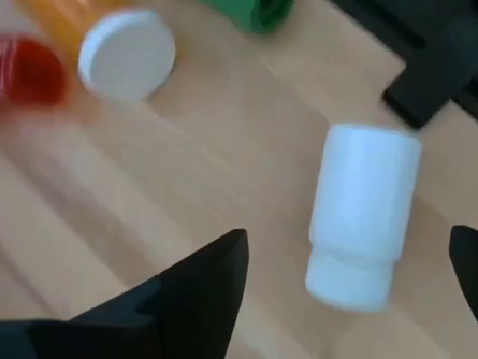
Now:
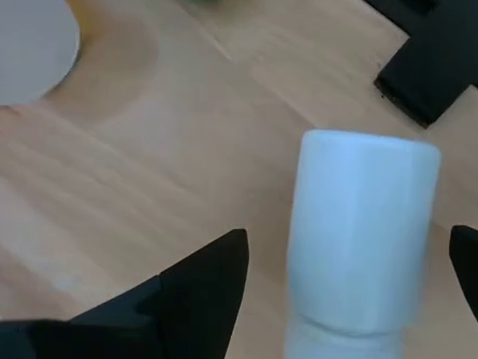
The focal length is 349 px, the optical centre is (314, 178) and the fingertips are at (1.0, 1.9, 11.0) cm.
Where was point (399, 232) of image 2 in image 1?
[388, 196]
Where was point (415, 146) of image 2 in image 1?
[402, 138]
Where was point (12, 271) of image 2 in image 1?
[111, 225]
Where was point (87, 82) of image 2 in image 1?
[175, 88]
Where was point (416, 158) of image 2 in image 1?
[402, 146]
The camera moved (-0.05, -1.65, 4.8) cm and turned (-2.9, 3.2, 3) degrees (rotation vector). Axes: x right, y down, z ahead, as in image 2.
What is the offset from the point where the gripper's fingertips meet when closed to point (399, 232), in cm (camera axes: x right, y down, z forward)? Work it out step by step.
Match in image 1: (388, 196)
Lens distortion: small
Corrected for the turn = (388, 196) rotated by (2.9, -3.2, -3) degrees = (368, 175)
Disparity in y = 175 - 232 = -57 px
Pixels from centre = 175 - 178 = -3 px
Depth = (focal length * move down - pixels from centre * move ahead) / disparity = (349 * (-1.65) - (-3) * 4.8) / (-57) = (-575.85 - (-14.4)) / (-57) = -561.45 / (-57) = 9.9 cm
Right of the camera = (x - centre x) * depth / focal length = (399 - 314) * 9.9 / 349 = 2.4 cm
Down from the camera = (y - centre y) * depth / focal length = (232 - 178) * 9.9 / 349 = 1.5 cm
From the fingertips = (right, down, depth) - fingertips = (2.4, 1.5, 9.9) - (1.0, 1.9, 11.0) = (1.4, -0.4, -1.1) cm
Between the fingers? yes
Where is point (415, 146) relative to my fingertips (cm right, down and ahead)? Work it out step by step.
Match in image 1: (402, 138)
Lens distortion: small
Corrected for the turn = (402, 138) rotated by (2.9, -3.2, -3) degrees = (379, 117)
Disparity in x = 379 - 415 = -36 px
Pixels from centre = 379 - 314 = 65 px
Depth = (focal length * move right - pixels from centre * move ahead) / disparity = (349 * (-0.05) - 65 * 4.8) / (-36) = (-17.45 - 312) / (-36) = -329.45 / (-36) = 9.2 cm
Right of the camera = (x - centre x) * depth / focal length = (415 - 314) * 9.2 / 349 = 2.7 cm
Down from the camera = (y - centre y) * depth / focal length = (146 - 178) * 9.2 / 349 = -0.8 cm
From the fingertips = (right, down, depth) - fingertips = (2.7, -0.8, 9.2) - (1.0, 1.9, 11.0) = (1.7, -2.7, -1.8) cm
Between the fingers? no
